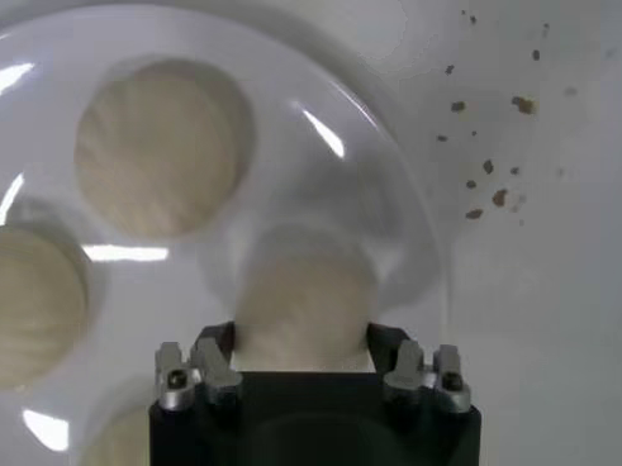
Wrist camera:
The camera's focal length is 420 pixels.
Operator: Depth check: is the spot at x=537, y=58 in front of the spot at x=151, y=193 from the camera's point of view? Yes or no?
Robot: no
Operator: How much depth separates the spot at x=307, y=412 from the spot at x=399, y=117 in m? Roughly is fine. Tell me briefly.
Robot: 0.11 m more distance.
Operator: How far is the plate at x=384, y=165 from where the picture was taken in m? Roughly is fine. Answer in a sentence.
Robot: The camera is 0.23 m from the plate at x=384, y=165.
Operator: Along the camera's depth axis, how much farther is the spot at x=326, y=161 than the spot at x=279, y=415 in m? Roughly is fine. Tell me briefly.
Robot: Just about 0.09 m.
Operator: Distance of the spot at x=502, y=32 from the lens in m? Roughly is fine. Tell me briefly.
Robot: 0.26 m or so.
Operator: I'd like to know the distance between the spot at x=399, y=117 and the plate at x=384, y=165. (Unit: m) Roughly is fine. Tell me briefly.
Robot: roughly 0.04 m
